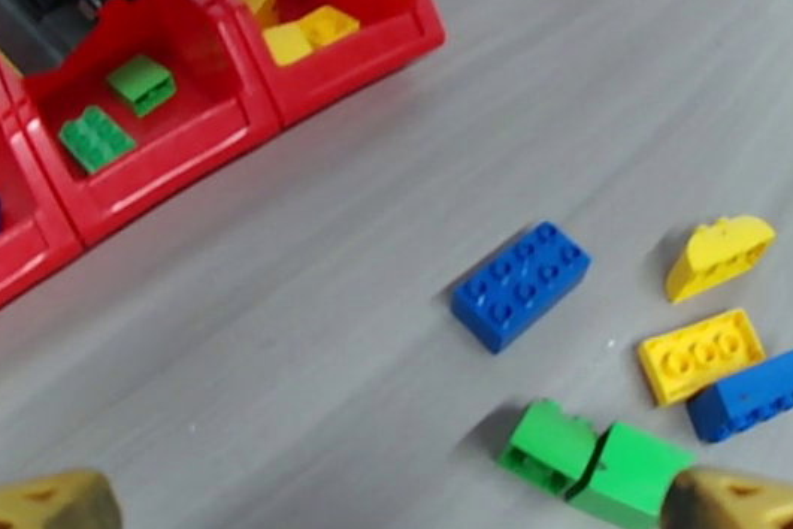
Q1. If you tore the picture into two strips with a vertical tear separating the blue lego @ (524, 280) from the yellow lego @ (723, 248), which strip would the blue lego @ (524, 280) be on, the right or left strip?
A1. left

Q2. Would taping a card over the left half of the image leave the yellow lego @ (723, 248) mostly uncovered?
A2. yes

